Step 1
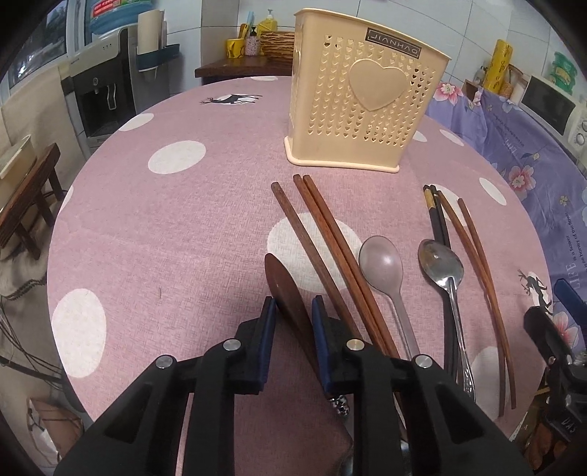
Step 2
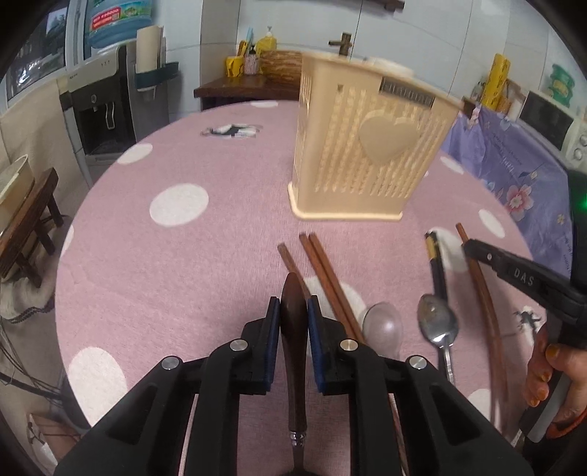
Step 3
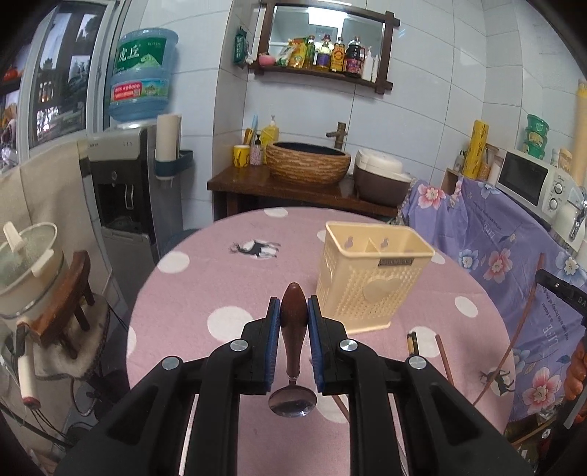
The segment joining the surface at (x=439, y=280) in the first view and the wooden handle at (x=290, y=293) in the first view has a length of 0.112 m.
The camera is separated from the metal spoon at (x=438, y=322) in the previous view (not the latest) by 0.153 m.
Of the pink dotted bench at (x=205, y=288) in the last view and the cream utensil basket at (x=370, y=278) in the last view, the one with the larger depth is the pink dotted bench.
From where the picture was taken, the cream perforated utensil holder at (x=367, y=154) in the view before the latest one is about 0.171 m away.
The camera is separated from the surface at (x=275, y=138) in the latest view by 1.106 m.
